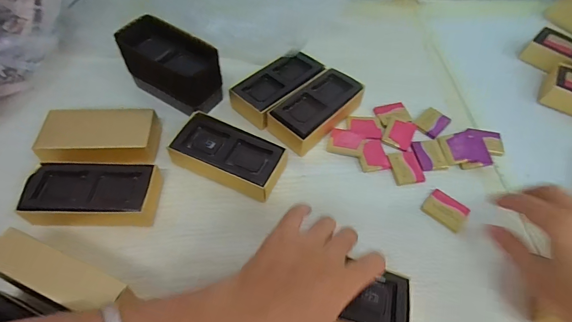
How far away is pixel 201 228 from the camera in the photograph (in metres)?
0.338

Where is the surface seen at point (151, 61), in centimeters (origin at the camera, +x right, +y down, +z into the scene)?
(-15.3, -11.3, 38.8)

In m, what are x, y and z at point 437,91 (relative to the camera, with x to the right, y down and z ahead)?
(0.204, -0.094, 0.462)

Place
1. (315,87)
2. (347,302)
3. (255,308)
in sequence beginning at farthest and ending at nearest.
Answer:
(315,87), (347,302), (255,308)

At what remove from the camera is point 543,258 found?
24.0 cm

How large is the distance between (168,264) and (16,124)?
28.2 centimetres

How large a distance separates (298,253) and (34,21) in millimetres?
449

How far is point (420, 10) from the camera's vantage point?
1.882 feet

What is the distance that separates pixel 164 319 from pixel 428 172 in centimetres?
30.3

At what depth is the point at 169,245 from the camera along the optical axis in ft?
1.064

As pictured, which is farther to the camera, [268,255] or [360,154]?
[360,154]

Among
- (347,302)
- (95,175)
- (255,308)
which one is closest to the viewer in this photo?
(255,308)

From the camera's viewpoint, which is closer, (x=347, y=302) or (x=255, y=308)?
(x=255, y=308)

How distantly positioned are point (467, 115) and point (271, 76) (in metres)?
0.253

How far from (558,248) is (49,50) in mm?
571

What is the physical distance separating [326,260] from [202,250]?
13.7cm

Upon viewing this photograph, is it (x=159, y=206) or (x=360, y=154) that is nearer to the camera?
(x=159, y=206)

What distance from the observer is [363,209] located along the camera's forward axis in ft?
1.163

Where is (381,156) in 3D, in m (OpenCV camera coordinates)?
(0.108, -0.005, 0.387)

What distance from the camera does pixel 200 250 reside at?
324 millimetres

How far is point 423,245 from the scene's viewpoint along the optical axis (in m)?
0.332

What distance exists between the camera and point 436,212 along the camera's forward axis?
34.9 centimetres

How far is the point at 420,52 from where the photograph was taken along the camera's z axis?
0.502 metres
